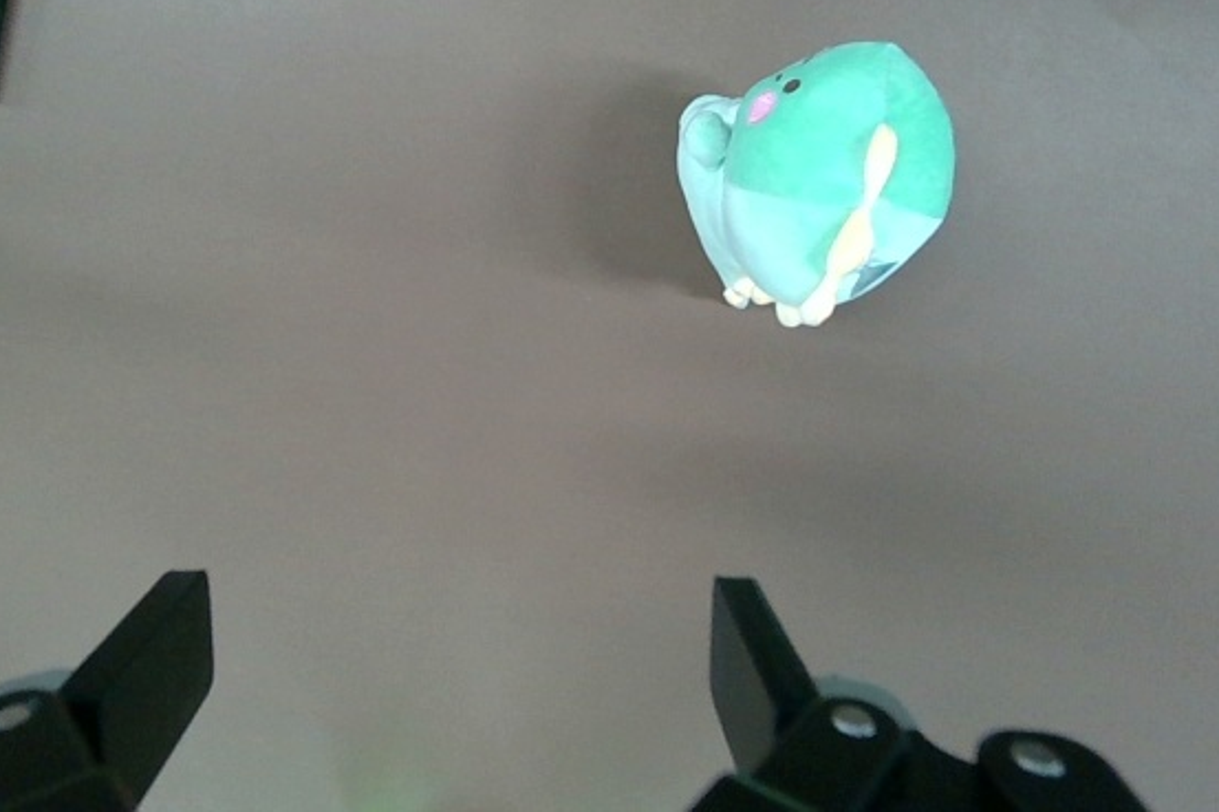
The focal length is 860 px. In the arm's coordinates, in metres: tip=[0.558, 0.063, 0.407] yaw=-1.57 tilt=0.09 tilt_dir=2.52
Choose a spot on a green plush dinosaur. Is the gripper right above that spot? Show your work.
Green plush dinosaur: at (816, 177)
Where the gripper would land: (537, 257)
Error right in the picture ≈ 0.130 m
Error up in the picture ≈ 0.064 m
Picture right, in the arm's axes = (cos(yaw), sin(yaw)) = (cos(-1.57), sin(-1.57)) = (0.001, -1.000)
Picture up, in the arm's axes = (-sin(yaw), cos(yaw)) = (1.000, 0.001)
Move = error right · picture right + error up · picture up = 0.130 · (0.001, -1.000) + 0.064 · (1.000, 0.001) = (0.064, -0.130) m
Target = tip + move = (0.558, 0.063) + (0.064, -0.130) = (0.622, -0.067) m
Distance to move = √(0.064² + (-0.130)²) = 0.145 m
Lined up (within 0.02 m)? 0.145 ≥ 0.02, so no
